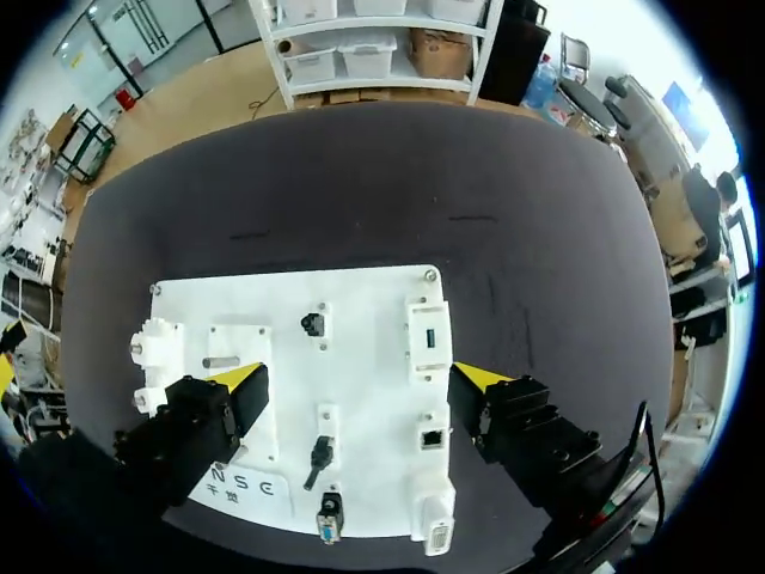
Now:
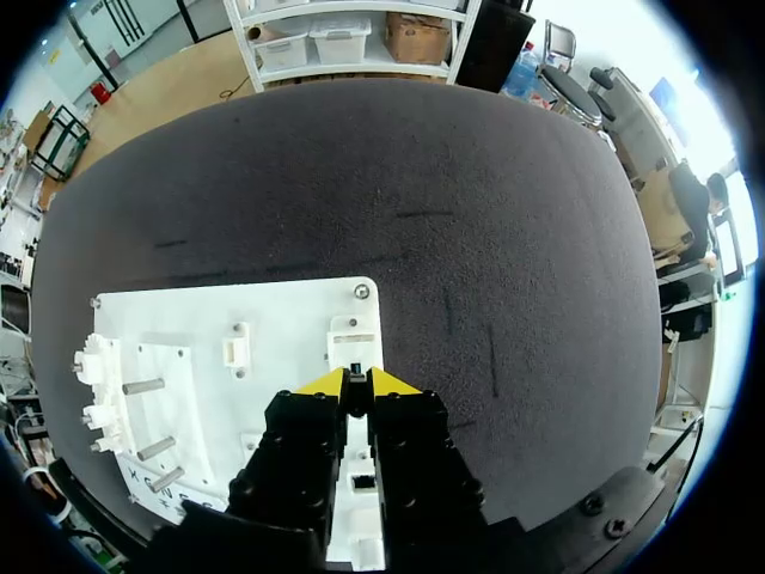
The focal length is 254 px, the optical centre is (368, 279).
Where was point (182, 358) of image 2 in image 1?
[262, 335]
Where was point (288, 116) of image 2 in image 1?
[350, 130]
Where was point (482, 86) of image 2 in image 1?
[503, 100]
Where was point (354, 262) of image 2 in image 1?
[416, 254]
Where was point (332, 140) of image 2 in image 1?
[392, 154]
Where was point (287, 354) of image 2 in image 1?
[364, 328]
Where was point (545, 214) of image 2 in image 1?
[566, 219]
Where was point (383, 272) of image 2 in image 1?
[440, 262]
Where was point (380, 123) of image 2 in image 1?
[430, 141]
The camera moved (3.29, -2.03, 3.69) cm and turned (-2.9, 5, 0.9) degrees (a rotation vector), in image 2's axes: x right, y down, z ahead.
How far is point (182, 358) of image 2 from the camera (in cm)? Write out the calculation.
Same point in image 1: (262, 335)
Lens distortion: too large to triangulate
Depth by eye ≈ 14.0 cm
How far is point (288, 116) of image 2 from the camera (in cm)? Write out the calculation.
Same point in image 1: (350, 130)
Lens distortion: too large to triangulate
Depth by eye ≈ 20.0 cm
